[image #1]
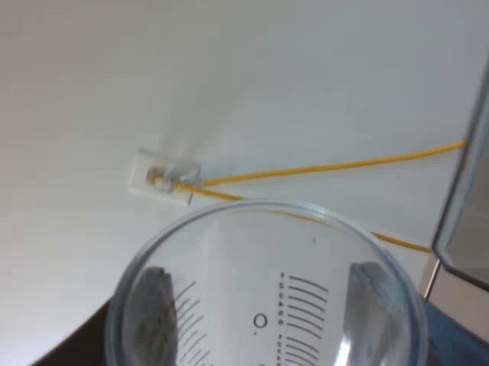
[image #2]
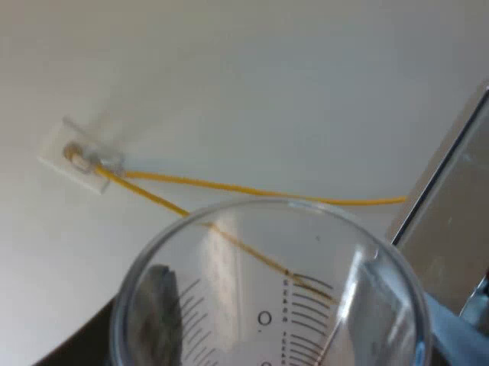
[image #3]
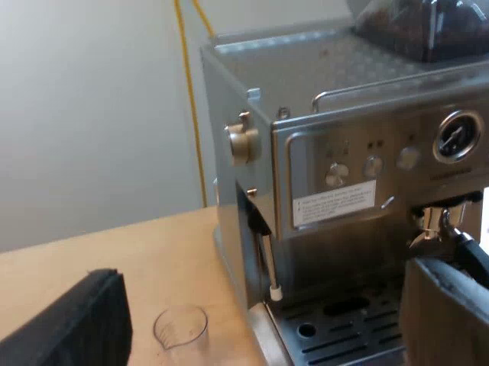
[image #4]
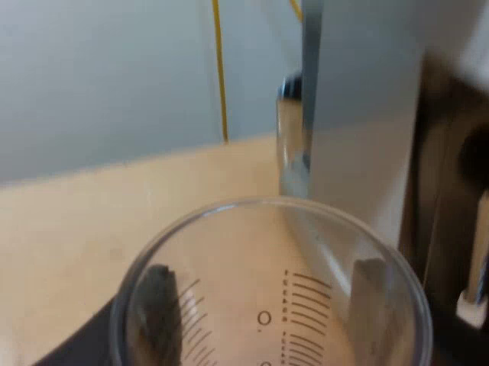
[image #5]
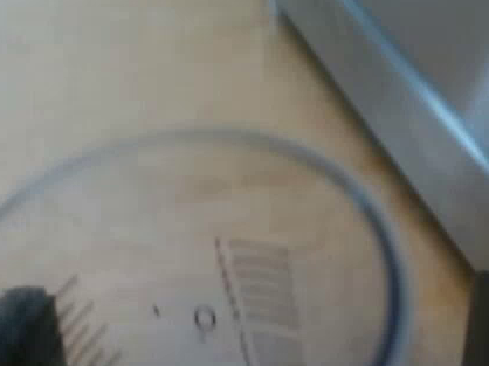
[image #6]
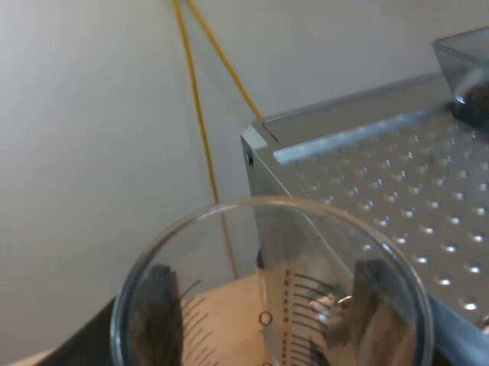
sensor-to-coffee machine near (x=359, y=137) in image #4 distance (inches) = 10
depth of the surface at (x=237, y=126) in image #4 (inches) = 42
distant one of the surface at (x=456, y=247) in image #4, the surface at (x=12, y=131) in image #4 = surface at (x=12, y=131) in image #4
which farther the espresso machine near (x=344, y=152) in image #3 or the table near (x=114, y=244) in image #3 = table
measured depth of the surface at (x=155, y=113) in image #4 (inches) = 39
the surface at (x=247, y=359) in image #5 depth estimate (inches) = 8
